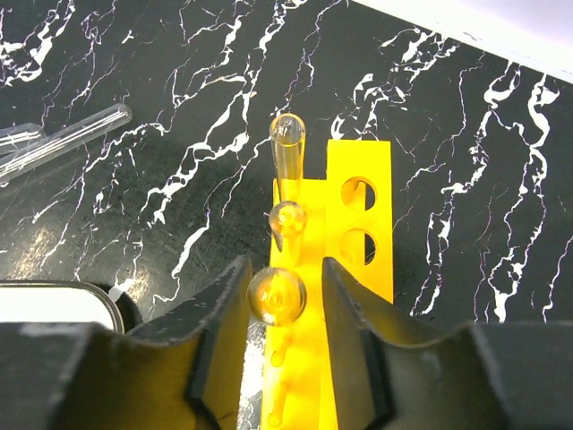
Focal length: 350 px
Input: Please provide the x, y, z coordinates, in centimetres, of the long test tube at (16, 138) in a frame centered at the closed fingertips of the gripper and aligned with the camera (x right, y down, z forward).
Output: [-23.7, -9.0, 15.3]
